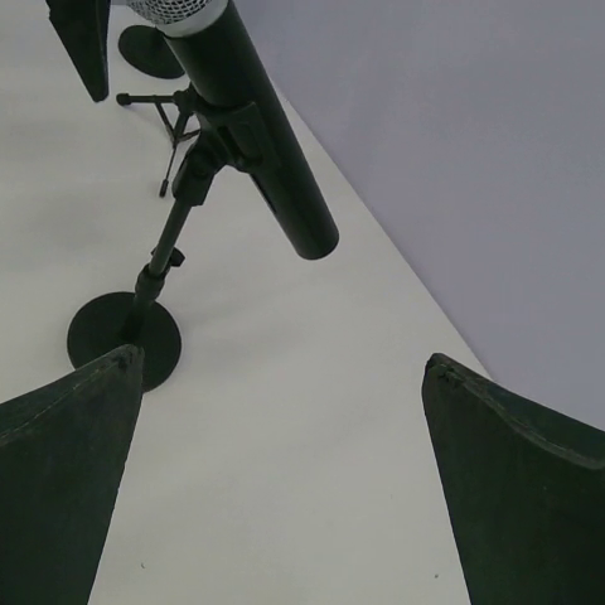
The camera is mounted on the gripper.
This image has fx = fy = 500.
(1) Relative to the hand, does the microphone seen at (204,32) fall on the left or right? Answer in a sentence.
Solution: To reach the microphone seen at (204,32), the hand has to go left.
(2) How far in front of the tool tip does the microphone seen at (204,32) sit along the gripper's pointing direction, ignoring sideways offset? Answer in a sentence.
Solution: Along the tool axis, the microphone seen at (204,32) sits beyond the tool tip by 14.0 centimeters.
